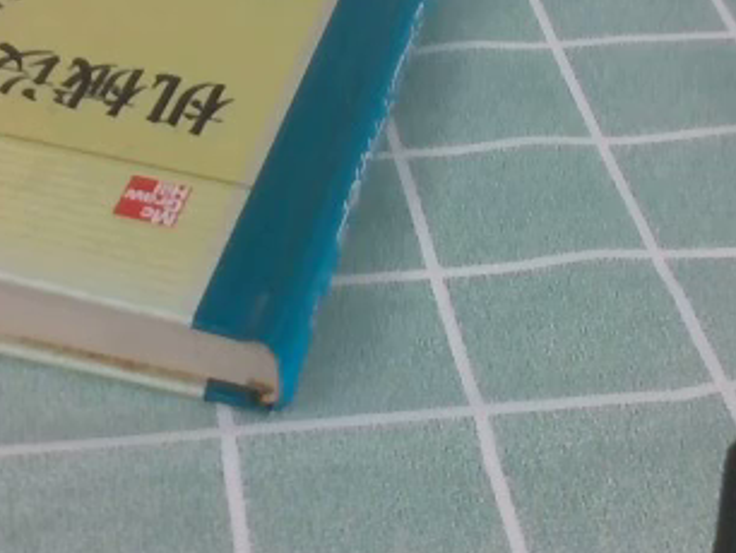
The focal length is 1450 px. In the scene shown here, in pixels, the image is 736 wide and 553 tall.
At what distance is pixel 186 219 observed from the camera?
287 mm

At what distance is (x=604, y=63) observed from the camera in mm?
369

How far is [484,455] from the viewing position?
27.7cm

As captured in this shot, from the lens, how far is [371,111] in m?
0.318

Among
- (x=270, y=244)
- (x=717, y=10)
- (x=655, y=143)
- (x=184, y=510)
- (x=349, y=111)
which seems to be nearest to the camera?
(x=184, y=510)

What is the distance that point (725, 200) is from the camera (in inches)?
13.13

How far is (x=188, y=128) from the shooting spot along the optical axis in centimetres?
30.6

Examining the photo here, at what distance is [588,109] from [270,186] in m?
0.096

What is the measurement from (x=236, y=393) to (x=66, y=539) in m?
0.044

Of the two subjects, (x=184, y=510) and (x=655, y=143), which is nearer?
(x=184, y=510)

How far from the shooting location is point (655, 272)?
0.315 m

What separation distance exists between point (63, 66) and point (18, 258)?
0.195 ft

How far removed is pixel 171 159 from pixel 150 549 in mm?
84

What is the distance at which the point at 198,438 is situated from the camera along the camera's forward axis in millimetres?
275

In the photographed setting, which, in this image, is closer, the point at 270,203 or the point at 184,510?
the point at 184,510

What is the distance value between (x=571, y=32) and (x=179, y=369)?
0.155m

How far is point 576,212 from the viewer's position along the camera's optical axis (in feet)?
1.075

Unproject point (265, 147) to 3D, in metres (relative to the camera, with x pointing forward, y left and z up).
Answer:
(0.303, 0.021, 0.027)

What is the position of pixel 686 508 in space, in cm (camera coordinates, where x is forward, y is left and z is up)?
(27.1, -5.8, -4.2)

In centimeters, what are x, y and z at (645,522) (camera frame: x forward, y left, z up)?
(26.9, -5.0, -4.4)

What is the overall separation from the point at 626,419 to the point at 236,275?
8.0cm

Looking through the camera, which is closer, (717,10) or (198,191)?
(198,191)

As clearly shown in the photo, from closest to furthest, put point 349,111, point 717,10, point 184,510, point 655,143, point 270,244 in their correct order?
point 184,510 < point 270,244 < point 349,111 < point 655,143 < point 717,10
